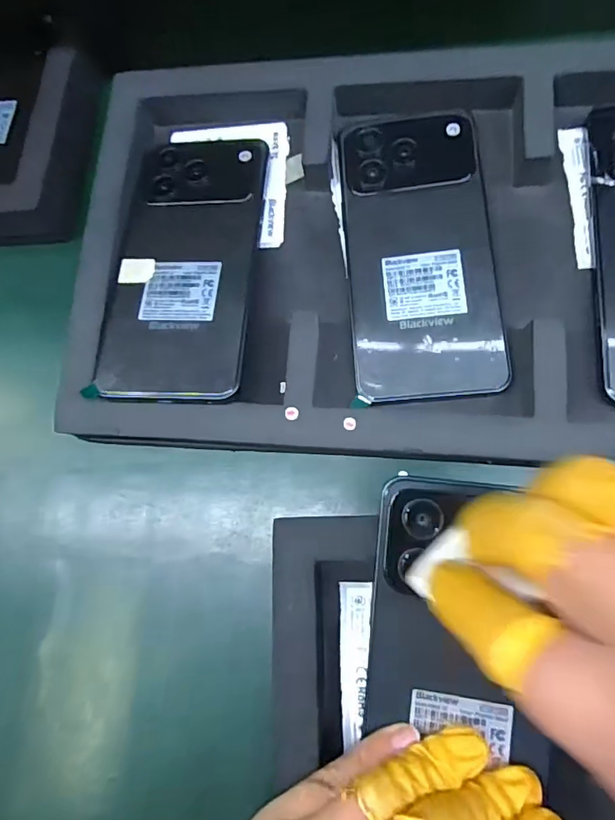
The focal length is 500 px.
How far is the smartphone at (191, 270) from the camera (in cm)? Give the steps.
Edge pixels: (198, 141), (163, 400)
Actual size across the line of sight ≈ 14.0 cm
Size in pixels = √((198 − 163)² + (400 − 141)²) = 261 px
Distance = focal length × actual size ÷ size in pixels = 500 × 14.0 ÷ 261 = 26.8 cm
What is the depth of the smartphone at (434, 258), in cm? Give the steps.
Edge pixels: (408, 117), (435, 399)
Actual size across the line of sight ≈ 14.9 cm
Size in pixels = √((435 − 408)² + (399 − 117)²) = 283 px
Distance = focal length × actual size ÷ size in pixels = 500 × 14.9 ÷ 283 = 26.3 cm
